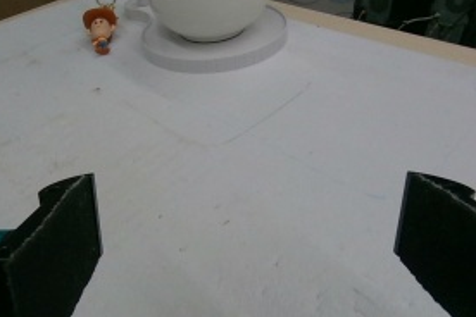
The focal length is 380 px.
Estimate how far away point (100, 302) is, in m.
0.203
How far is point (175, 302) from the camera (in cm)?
19.8
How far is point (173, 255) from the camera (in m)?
0.220
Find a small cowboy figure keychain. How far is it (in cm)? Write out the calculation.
Pixel: (100, 19)
Endpoints: (83, 13), (114, 13)
Size in pixels = 114 − 83 = 31 px
Actual size ≈ 3.7 cm
Distance from the camera = focal length × actual size / size in pixels = 380 × 3.7 / 31 = 45.4 cm
